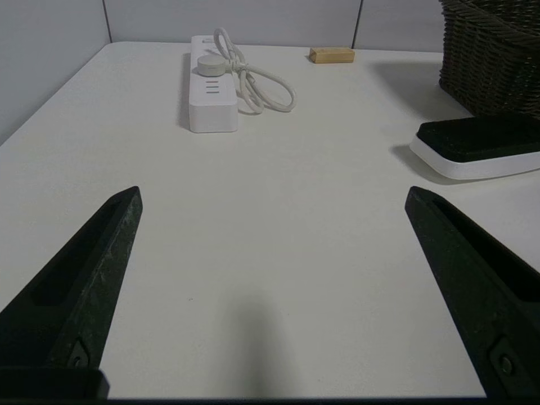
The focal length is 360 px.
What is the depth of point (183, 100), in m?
0.426
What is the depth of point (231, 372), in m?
0.200
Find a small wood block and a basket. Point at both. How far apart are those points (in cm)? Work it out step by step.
Small wood block: pixel (323, 55), depth ≈ 52.5 cm
Basket: pixel (522, 66), depth ≈ 34.8 cm
Difference in the image plane ≈ 17.4 cm
Depth difference = 52.5 − 34.8 = 17.7 cm
Straight-line distance = √(difference in the image plane² + depth difference²) = √(17.4² + 17.7²) = 24.8 cm
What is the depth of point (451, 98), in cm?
45.2
